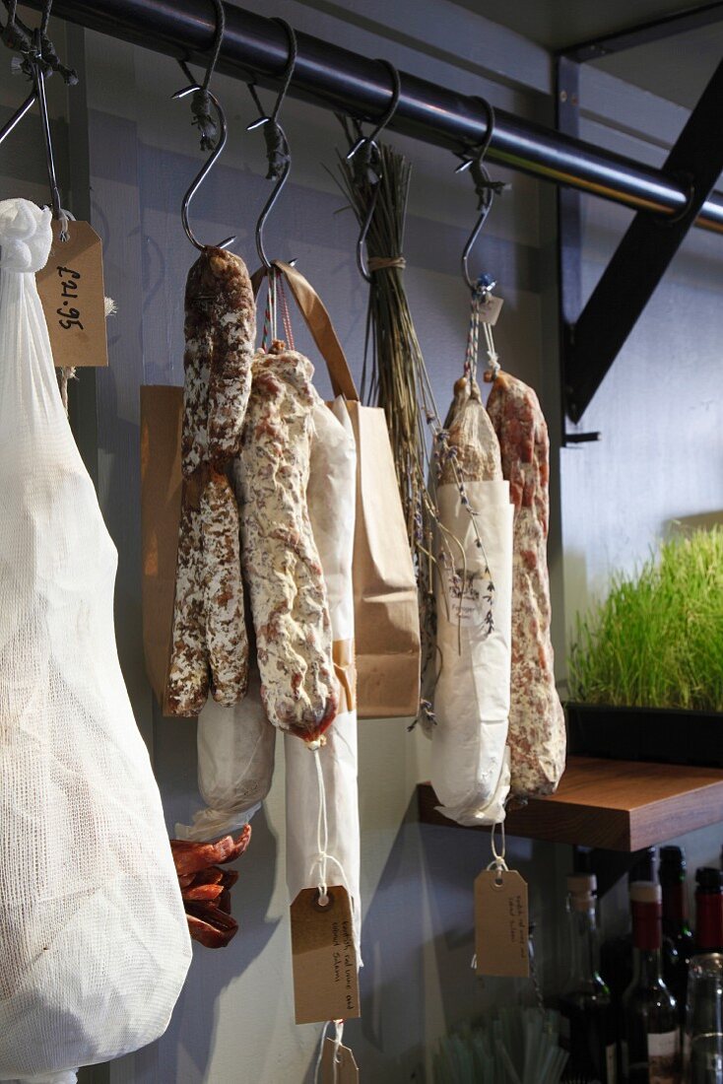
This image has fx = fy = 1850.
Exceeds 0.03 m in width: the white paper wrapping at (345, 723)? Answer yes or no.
Yes.
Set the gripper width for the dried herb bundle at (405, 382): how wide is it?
It's about 0.05 m across.
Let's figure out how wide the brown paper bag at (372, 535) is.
Somewhere near 0.24 m.
